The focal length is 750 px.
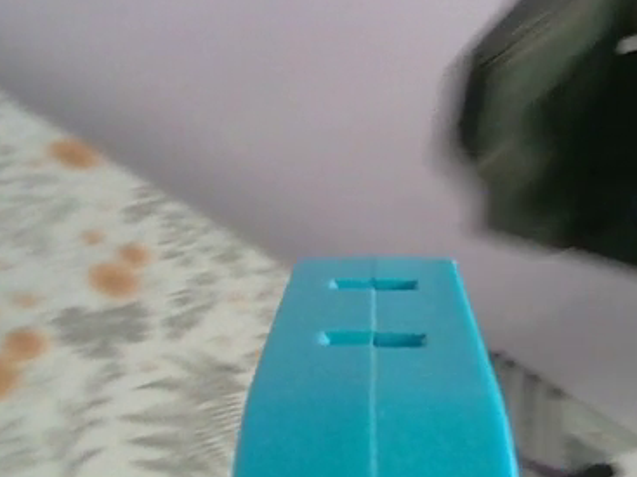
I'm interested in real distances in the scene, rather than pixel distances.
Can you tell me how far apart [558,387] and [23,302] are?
1.771 feet

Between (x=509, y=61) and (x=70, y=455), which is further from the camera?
(x=70, y=455)

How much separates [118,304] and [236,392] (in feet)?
0.395

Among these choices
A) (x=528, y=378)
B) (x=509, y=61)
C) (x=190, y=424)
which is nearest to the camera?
(x=509, y=61)

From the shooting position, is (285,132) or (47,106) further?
(47,106)

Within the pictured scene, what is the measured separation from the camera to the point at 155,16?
745mm

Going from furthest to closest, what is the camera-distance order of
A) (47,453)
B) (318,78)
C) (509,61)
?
(318,78), (47,453), (509,61)

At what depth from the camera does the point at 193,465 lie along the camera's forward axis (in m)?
0.527

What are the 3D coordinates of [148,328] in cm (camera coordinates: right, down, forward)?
(-13.6, 7.3, 61.0)

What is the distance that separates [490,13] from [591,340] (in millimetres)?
349

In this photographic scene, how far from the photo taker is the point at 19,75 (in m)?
0.818

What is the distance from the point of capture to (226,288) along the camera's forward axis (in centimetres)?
69.1

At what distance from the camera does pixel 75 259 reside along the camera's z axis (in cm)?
63.4

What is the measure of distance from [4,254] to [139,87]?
0.252 meters

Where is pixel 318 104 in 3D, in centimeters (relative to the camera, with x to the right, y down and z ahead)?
(0.1, -12.9, 73.2)

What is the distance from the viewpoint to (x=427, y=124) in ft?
2.327

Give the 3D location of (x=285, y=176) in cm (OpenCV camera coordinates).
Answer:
(-3.3, -6.4, 77.4)

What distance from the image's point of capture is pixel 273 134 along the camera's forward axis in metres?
0.758

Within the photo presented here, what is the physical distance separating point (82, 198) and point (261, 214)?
18.5 centimetres

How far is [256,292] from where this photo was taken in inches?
27.82

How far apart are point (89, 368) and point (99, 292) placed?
8.3cm

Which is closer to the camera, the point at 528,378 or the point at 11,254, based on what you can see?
the point at 11,254

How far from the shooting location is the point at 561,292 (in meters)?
0.747
